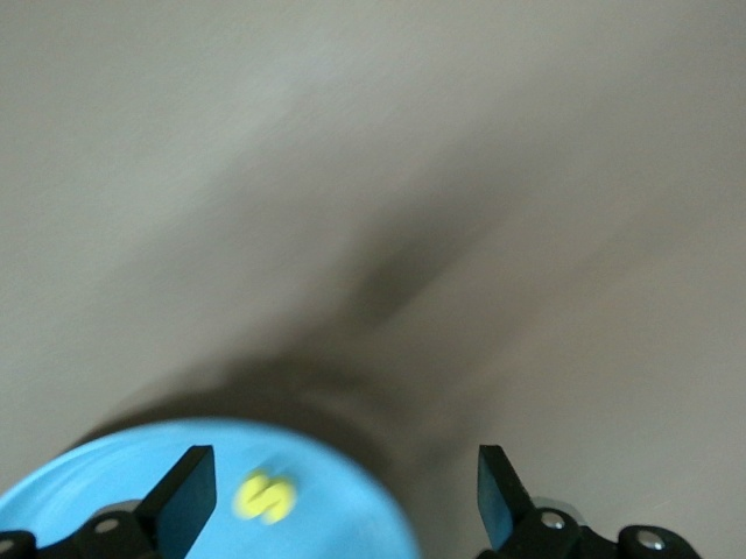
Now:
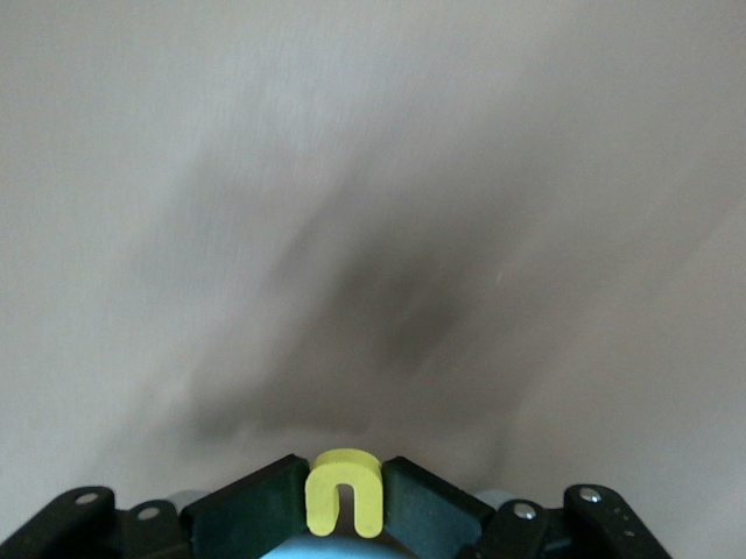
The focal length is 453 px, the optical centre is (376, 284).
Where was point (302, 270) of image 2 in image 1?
[297, 194]
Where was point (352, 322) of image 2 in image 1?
[331, 248]
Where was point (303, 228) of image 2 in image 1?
[305, 157]
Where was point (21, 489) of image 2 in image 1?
[4, 340]
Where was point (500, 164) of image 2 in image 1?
[483, 139]
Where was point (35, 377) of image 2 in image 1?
[39, 239]
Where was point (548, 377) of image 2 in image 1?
[489, 334]
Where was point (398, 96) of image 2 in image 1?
[408, 61]
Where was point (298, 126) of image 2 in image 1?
[319, 67]
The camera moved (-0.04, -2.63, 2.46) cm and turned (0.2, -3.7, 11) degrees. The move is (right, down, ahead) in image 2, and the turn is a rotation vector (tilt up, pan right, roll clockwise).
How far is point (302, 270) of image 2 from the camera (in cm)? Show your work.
Same point in image 1: (297, 194)
Lens distortion: small
Without the rotation = (297, 194) rotated by (-0.2, 3.7, -11) degrees = (311, 210)
Shift in y = 210 - 270 = -60 px
Pixels from centre = 210 - 284 = -74 px
Depth = (focal length * move down - pixels from centre * move ahead) / shift = (453 * (-2.63) - (-74) * 2.46) / (-60) = (-1191.39 - (-182.04)) / (-60) = -1009.35 / (-60) = 16.8 cm
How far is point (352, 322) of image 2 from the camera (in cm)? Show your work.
Same point in image 1: (331, 248)
Lens distortion: small
Without the rotation = (331, 248) rotated by (-0.2, 3.7, -11) degrees = (354, 256)
Shift in y = 256 - 322 = -66 px
Pixels from centre = 256 - 284 = -28 px
Depth = (focal length * move down - pixels from centre * move ahead) / shift = (453 * (-2.63) - (-28) * 2.46) / (-66) = (-1191.39 - (-68.88)) / (-66) = -1122.51 / (-66) = 17.0 cm
